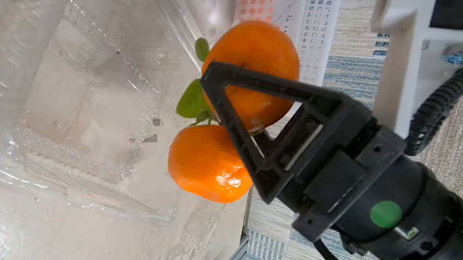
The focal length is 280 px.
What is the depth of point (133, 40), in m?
0.241
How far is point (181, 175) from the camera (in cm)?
19.7
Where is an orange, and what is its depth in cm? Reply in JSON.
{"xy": [209, 172], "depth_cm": 18.8}
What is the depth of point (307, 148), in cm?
14.6
